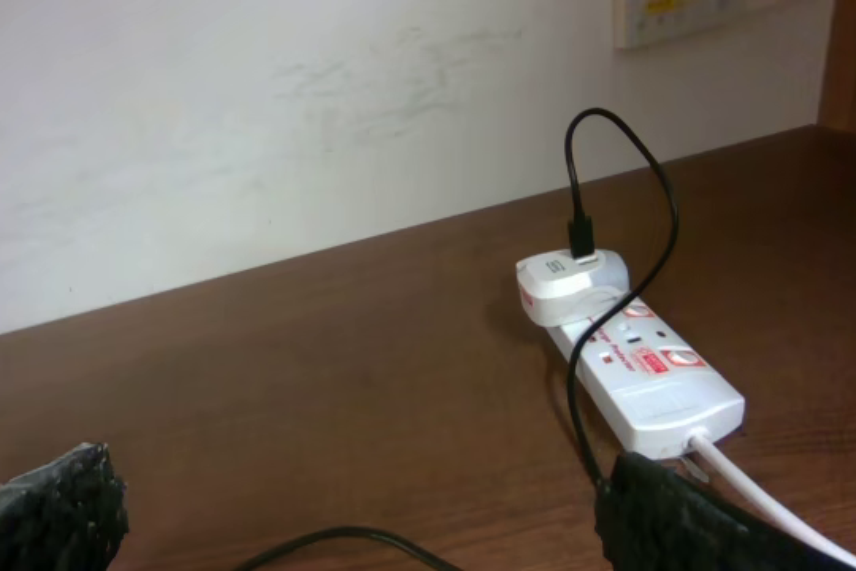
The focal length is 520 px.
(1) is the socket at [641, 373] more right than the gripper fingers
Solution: Yep
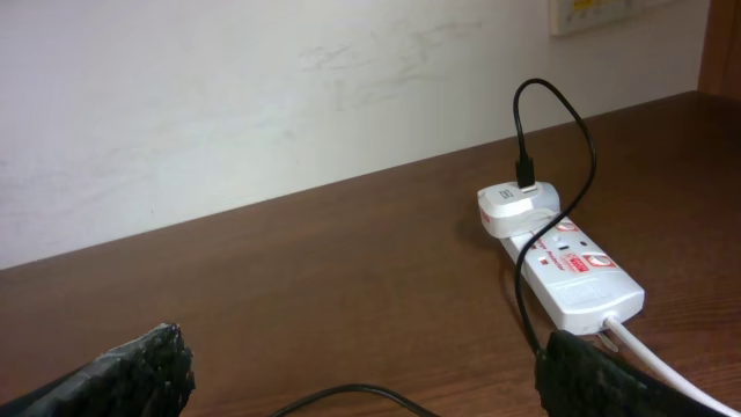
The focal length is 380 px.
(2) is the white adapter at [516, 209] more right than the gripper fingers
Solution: Yep
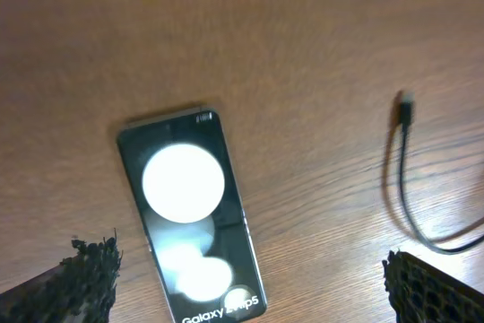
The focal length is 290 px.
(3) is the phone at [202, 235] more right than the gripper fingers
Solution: Nope
